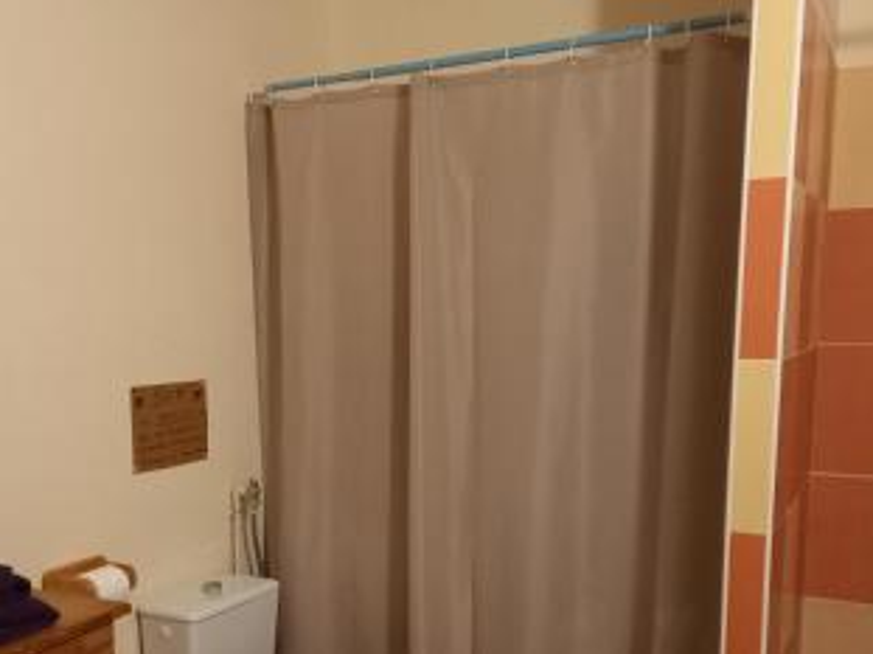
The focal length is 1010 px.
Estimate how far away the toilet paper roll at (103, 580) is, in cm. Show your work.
Endpoints: (81, 579), (130, 579)
True span ≈ 10.1 cm
Apparent span = 130 - 81 = 49 px
Distance = focal length × true span / apparent span = 1010 × 10.1 / 49 = 208.2 cm
